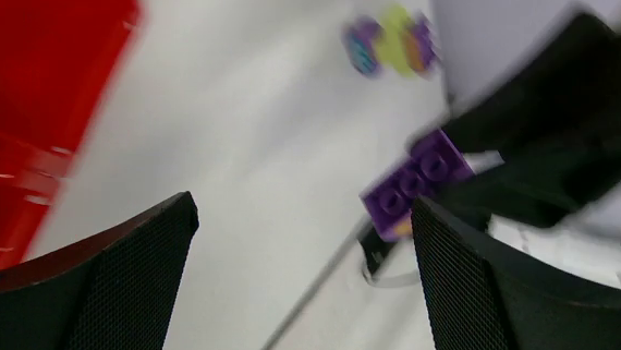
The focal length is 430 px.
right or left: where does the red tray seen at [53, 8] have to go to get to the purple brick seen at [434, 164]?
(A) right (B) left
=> (A) right
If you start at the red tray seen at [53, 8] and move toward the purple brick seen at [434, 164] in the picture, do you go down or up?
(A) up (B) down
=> (B) down
